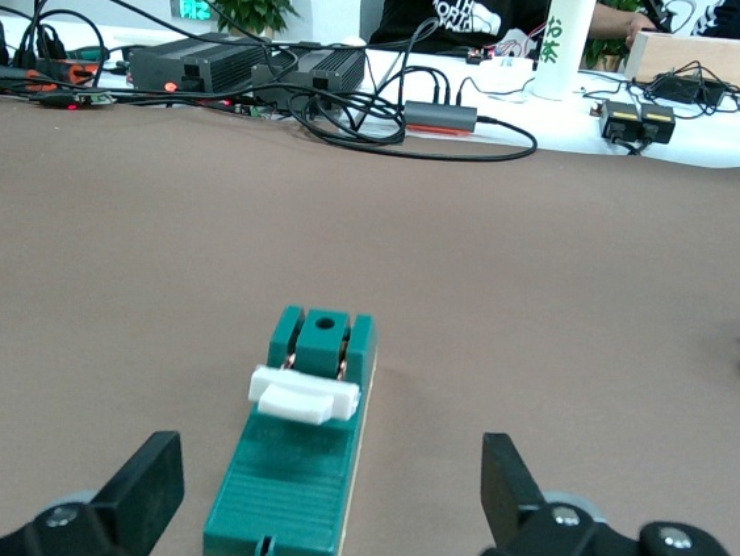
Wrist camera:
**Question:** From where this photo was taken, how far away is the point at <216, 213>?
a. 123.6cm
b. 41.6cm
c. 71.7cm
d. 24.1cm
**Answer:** b. 41.6cm

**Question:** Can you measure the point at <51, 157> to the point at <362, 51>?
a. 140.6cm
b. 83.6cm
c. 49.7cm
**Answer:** c. 49.7cm

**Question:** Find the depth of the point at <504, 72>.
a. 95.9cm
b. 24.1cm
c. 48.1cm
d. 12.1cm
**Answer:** a. 95.9cm

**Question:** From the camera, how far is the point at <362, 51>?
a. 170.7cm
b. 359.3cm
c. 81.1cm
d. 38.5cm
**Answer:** c. 81.1cm

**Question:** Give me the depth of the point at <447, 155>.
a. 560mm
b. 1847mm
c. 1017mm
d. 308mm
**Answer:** a. 560mm

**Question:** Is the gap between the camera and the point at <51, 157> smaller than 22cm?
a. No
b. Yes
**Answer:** a. No

